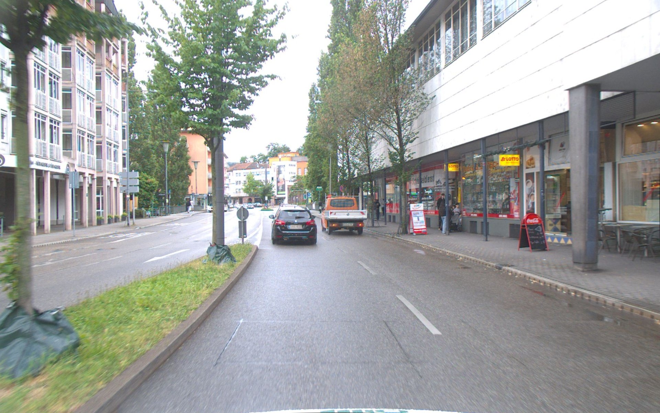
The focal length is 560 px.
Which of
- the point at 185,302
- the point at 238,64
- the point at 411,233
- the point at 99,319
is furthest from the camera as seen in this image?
the point at 411,233

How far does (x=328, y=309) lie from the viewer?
327 inches

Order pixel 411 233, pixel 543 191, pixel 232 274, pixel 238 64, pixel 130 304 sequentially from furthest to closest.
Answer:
pixel 411 233 > pixel 543 191 > pixel 238 64 > pixel 232 274 > pixel 130 304

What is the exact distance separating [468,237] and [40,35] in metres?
20.0

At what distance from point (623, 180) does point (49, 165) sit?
31.2 m

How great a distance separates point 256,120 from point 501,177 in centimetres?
1353

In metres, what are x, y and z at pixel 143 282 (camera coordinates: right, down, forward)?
(-3.23, 1.27, 9.36)

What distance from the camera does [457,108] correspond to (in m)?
23.8

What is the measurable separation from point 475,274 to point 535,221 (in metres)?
4.99

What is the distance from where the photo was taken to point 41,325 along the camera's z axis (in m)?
4.71

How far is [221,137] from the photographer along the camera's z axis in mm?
13236

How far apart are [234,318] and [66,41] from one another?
3.91 meters

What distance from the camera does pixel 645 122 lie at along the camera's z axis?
17.0 meters

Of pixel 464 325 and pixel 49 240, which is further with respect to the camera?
pixel 49 240

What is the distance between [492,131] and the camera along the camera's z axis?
794 inches

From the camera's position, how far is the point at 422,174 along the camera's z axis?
35.0 meters

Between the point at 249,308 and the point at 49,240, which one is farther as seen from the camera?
the point at 49,240

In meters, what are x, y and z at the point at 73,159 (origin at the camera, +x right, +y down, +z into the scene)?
(-18.11, -2.90, 38.32)

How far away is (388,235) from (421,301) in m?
18.5

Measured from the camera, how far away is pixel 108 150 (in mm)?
47702

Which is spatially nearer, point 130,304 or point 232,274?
point 130,304

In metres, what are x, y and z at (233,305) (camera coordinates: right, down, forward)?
(-1.55, 1.49, 8.46)

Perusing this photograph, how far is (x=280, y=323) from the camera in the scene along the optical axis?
7355mm
